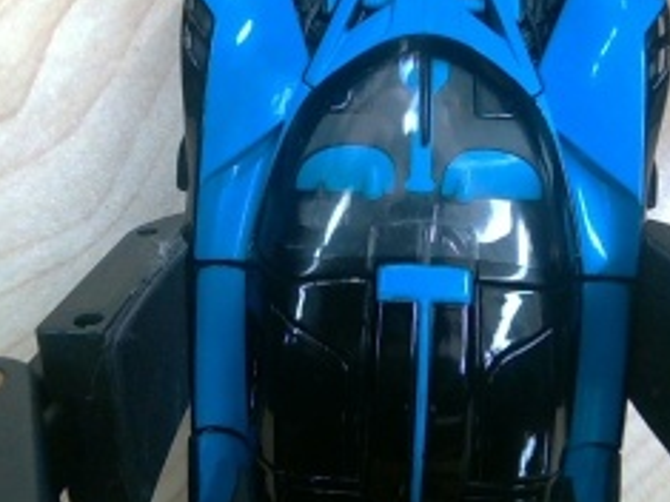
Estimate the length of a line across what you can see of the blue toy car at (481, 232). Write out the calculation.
Physical size ≈ 5.8 cm
Endpoints: (192, 232), (640, 232)
Apparent size = 640 − 192 = 448 px
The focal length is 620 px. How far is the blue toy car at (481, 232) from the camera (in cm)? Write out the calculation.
Distance = focal length × physical size / apparent size = 620 × 5.8 / 448 = 8.0 cm
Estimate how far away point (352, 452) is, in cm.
7.3
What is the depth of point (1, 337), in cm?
11.7
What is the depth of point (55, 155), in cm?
11.9
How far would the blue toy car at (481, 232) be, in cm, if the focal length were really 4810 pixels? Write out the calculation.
Distance = focal length × physical size / apparent size = 4810 × 5.8 / 448 = 62.3 cm
